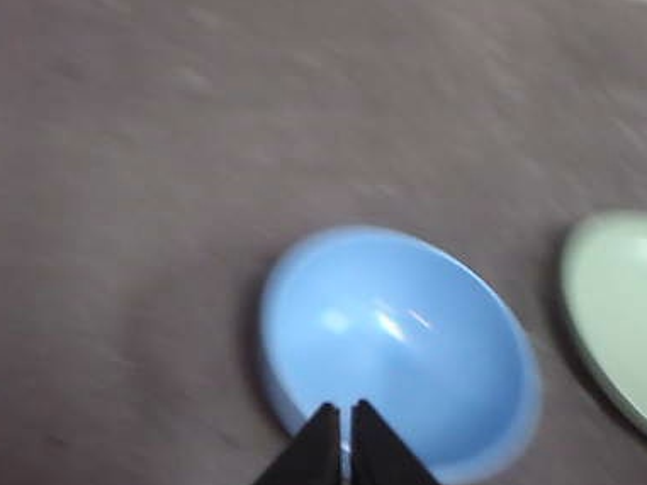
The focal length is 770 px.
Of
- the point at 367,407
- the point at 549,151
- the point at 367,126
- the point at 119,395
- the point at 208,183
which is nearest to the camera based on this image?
the point at 367,407

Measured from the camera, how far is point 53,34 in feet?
1.61

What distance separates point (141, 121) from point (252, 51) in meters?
0.12

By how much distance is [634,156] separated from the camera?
2.119ft

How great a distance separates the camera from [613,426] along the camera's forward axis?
0.44 meters

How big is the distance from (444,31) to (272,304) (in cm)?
40.6

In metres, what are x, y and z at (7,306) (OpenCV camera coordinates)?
(-0.145, 0.029, 0.362)

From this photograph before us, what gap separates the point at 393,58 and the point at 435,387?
0.31 metres

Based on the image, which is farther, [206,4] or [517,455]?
[206,4]

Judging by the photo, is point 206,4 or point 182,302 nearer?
point 182,302

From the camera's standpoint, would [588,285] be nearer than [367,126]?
Yes

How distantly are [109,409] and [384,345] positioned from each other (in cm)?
14.2

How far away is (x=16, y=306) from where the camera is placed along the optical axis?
363 millimetres

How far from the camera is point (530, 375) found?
0.38 metres

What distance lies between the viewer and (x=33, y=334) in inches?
14.06

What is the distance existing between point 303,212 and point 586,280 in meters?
0.19

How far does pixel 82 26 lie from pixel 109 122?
0.09 metres

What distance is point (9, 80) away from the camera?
45.3cm

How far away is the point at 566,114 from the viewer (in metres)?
0.65

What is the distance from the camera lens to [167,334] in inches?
14.97

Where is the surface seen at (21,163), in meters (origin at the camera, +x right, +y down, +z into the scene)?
(-0.161, -0.042, 0.417)

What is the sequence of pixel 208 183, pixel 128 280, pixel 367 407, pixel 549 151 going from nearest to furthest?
pixel 367 407 → pixel 128 280 → pixel 208 183 → pixel 549 151

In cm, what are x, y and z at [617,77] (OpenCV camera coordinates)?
(28.1, -15.8, 73.0)
